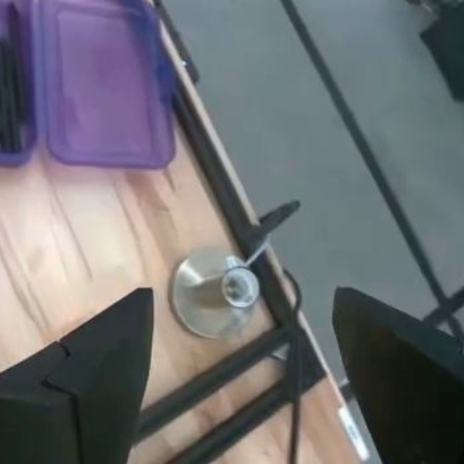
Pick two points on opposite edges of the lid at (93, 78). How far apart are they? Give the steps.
Physical size ≈ 15.0 cm
Edges: (37, 78), (173, 78)
Size in pixels = 173 − 37 = 136 px
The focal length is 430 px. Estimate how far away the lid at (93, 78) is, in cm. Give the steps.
Distance from the camera = focal length × physical size / size in pixels = 430 × 15.0 / 136 = 47.4 cm
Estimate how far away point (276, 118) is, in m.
1.776
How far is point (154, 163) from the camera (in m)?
0.471
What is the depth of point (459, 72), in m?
2.355
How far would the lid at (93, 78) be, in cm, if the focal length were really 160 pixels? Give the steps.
Distance from the camera = focal length × physical size / size in pixels = 160 × 15.0 / 136 = 17.6 cm
